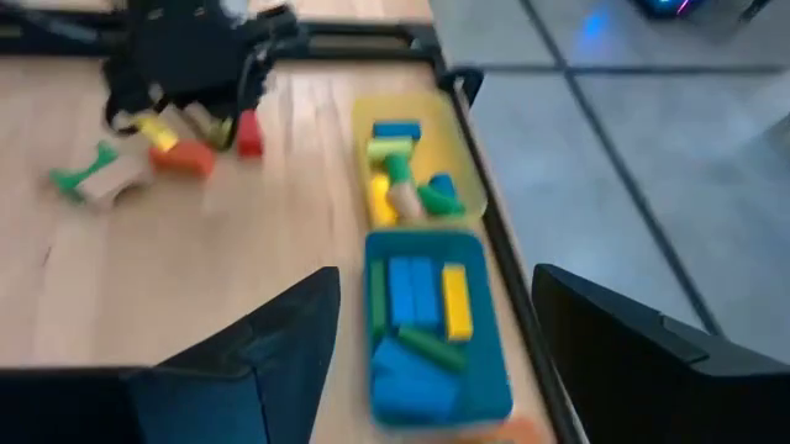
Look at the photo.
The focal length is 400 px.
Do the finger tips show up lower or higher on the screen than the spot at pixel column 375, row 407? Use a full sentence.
In the 2D image, the finger tips appear higher than the spot at pixel column 375, row 407.
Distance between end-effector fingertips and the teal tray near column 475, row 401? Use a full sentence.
The straight-line distance between the gripper tips and the teal tray near column 475, row 401 is 32.7 centimeters.
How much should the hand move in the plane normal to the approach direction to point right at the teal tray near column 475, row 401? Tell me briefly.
You'd move 6.9 centimeters to the right and 24.5 centimeters down.
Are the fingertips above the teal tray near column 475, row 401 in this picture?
Yes.
